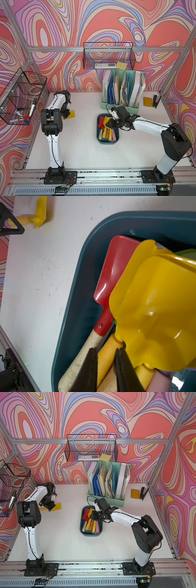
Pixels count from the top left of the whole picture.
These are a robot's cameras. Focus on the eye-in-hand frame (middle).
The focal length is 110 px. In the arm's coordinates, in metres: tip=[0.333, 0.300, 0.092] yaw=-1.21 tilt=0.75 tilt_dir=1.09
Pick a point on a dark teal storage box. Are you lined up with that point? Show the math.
Dark teal storage box: pixel (180, 222)
Spot straight below the gripper: (126, 342)
Gap right in the picture ≈ 0.053 m
Gap up in the picture ≈ 0.098 m
Picture right, in the arm's axes = (cos(yaw), sin(yaw)) = (cos(-1.21), sin(-1.21)) = (0.353, -0.936)
Picture up, in the arm's axes = (-sin(yaw), cos(yaw)) = (0.936, 0.353)
Move = gap right * picture right + gap up * picture up = 0.053 * (0.353, -0.936) + 0.098 * (0.936, 0.353) = (0.110, -0.015) m
Target = tip + move = (0.333, 0.300) + (0.110, -0.015) = (0.443, 0.285) m
Length of the move = sqrt(0.110^2 + (-0.015)^2) = 0.111 m
Lined up (within 0.02 m)? 0.111 >= 0.02, so no
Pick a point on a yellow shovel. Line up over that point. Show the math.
Yellow shovel: pixel (172, 311)
Spot straight below the gripper: (126, 342)
Gap right in the picture ≈ 0.044 m
Gap up in the picture ≈ 0.035 m
Picture right, in the arm's axes = (cos(yaw), sin(yaw)) = (cos(-1.21), sin(-1.21)) = (0.353, -0.936)
Picture up, in the arm's axes = (-sin(yaw), cos(yaw)) = (0.936, 0.353)
Move = gap right * picture right + gap up * picture up = 0.044 * (0.353, -0.936) + 0.035 * (0.936, 0.353) = (0.048, -0.029) m
Target = tip + move = (0.333, 0.300) + (0.048, -0.029) = (0.381, 0.271) m
Length of the move = sqrt(0.048^2 + (-0.029)^2) = 0.056 m
Already lined up (within 0.02 m)? 0.056 >= 0.02, so no
